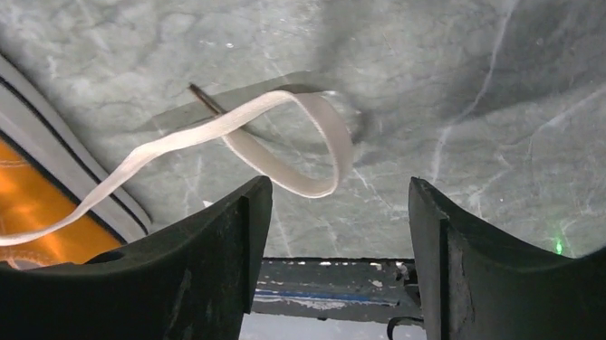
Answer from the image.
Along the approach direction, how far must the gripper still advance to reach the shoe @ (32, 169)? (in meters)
0.035

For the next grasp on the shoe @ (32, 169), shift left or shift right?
left

